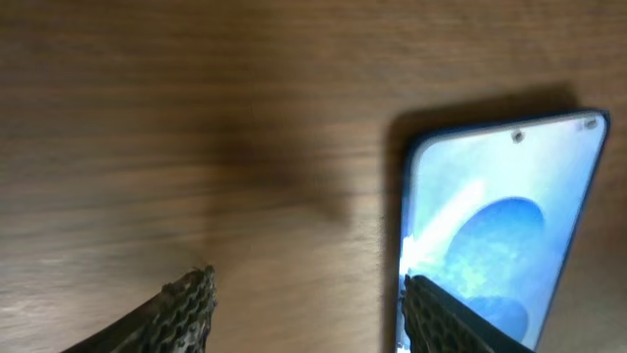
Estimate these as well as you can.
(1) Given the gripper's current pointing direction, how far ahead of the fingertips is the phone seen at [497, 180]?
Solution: Close to 2 cm.
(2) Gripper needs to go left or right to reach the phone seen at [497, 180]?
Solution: Right for the phone seen at [497, 180].
